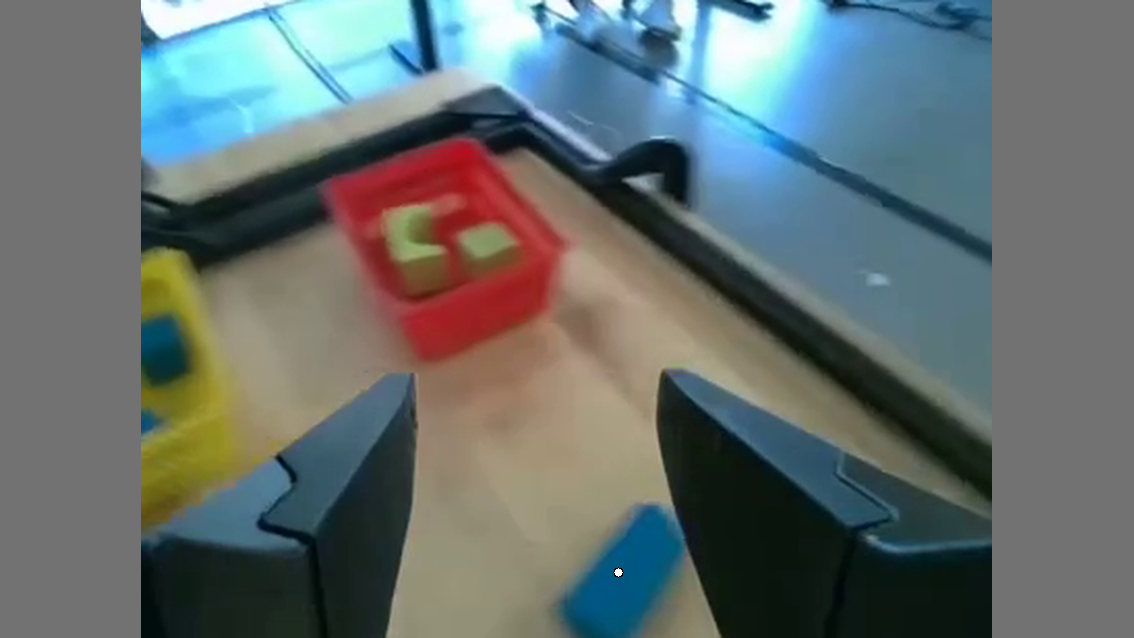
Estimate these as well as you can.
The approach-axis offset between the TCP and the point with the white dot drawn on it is 12cm.
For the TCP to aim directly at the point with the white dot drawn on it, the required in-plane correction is 5cm right and 15cm down.
